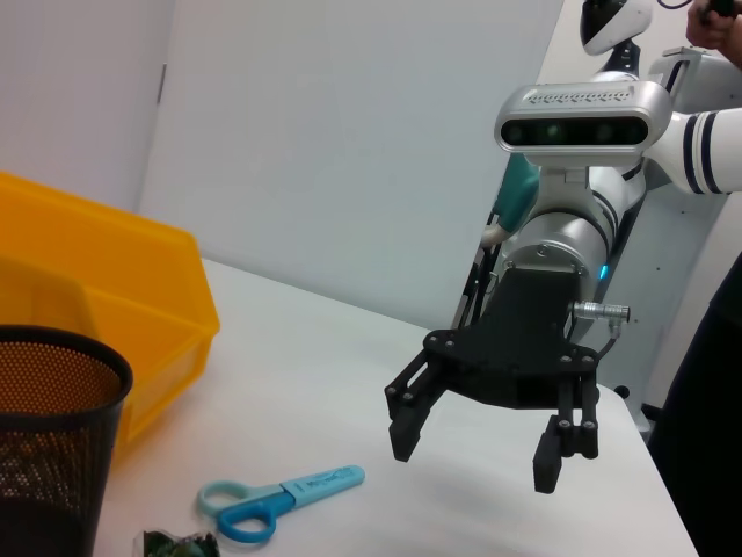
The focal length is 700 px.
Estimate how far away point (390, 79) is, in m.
0.779
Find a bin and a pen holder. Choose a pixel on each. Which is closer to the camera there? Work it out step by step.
Bin: pixel (117, 303), depth ≈ 50.1 cm
Pen holder: pixel (53, 431), depth ≈ 27.7 cm
Compare the depths: 27.7 < 50.1
Answer: pen holder
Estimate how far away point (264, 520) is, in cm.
41.3
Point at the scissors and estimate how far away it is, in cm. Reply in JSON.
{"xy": [278, 499], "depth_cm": 42.6}
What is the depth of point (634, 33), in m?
1.939
